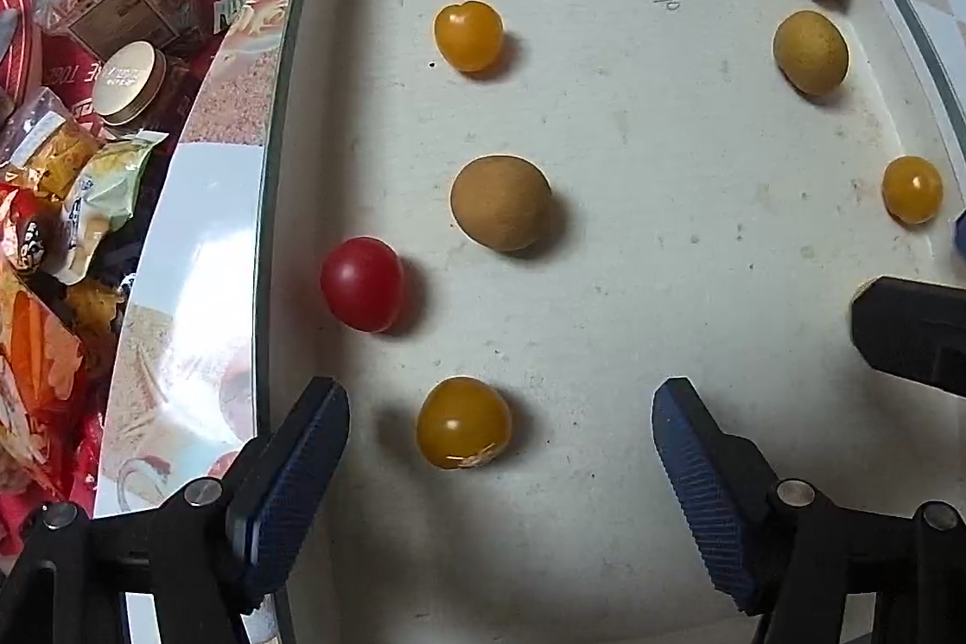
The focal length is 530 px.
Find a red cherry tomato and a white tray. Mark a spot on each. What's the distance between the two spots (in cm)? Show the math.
Red cherry tomato: pixel (362, 273), depth ≈ 12.7 cm
White tray: pixel (535, 589), depth ≈ 11.9 cm
Gap in the image plane ≈ 9.4 cm
Depth gap = 12.7 - 11.9 = 0.8 cm
Distance = sqrt(gap in the image plane^2 + depth gap^2) = sqrt(9.4^2 + 0.8^2) = 9.4 cm
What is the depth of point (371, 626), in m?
0.116
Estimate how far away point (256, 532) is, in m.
0.066
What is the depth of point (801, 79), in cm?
14.8
